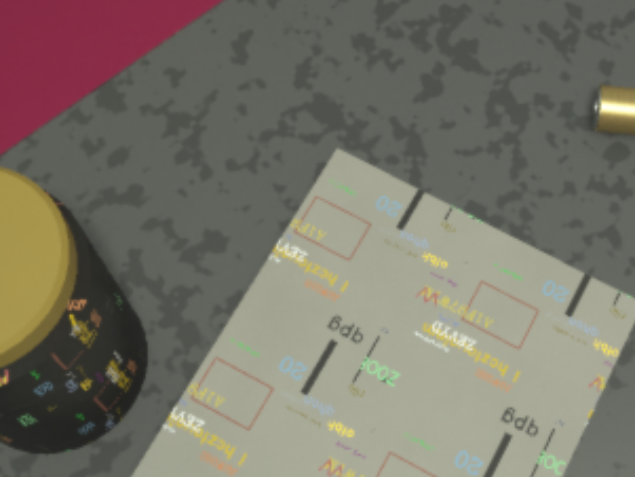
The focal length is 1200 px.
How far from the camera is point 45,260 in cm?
38.4

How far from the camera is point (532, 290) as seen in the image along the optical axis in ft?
1.622

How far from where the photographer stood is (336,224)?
50.9 cm

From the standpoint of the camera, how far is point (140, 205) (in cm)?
53.2

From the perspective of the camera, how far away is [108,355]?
442 millimetres

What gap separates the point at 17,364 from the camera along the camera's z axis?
1.283 feet

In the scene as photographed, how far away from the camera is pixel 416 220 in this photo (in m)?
0.508

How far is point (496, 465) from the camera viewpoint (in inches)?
18.55

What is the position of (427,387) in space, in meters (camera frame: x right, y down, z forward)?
(0.044, 0.059, 0.483)

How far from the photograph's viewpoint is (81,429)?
1.544 feet
